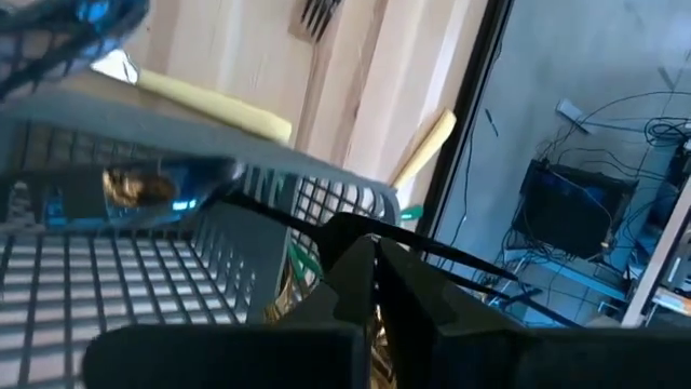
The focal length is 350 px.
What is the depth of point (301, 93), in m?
0.28
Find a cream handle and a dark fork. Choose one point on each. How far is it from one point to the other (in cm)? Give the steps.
Cream handle: at (231, 111), depth ≈ 25.4 cm
Dark fork: at (317, 23), depth ≈ 27.3 cm
Difference across the image ≈ 9.6 cm
Depth difference = 27.3 - 25.4 = 1.9 cm
Straight-line distance = √(difference across the image² + depth difference²) = √(9.6² + 1.9²) = 9.8 cm
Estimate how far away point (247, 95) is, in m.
0.26
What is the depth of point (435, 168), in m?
0.42
